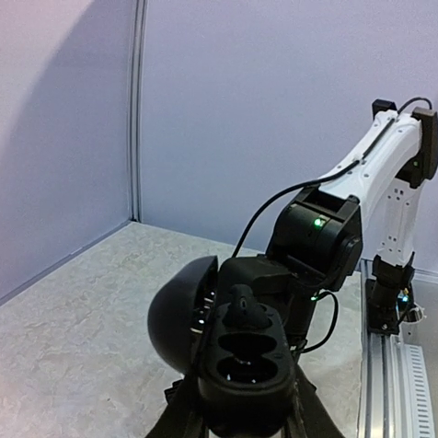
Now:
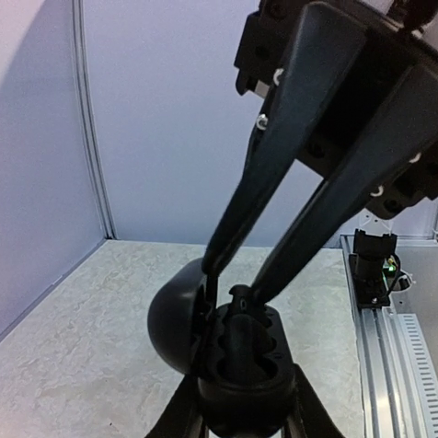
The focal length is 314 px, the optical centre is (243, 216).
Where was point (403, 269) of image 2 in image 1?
[416, 302]
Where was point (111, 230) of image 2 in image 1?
[138, 213]
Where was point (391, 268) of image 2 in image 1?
[405, 298]
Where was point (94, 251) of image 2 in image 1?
[117, 230]
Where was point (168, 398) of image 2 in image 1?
[170, 385]
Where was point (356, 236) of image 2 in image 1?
[375, 262]
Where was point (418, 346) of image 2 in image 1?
[419, 378]
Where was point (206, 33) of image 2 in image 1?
[266, 39]
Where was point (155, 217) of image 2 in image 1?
[183, 208]
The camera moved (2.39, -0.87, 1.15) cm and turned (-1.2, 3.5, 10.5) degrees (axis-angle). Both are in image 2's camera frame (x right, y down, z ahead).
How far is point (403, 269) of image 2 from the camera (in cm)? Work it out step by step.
Match in image 1: (416, 302)
Lens distortion: too large to triangulate
Depth ≈ 68.0 cm
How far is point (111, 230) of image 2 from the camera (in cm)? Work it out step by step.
Match in image 1: (138, 213)
Lens distortion: too large to triangulate
Depth ≈ 99.2 cm
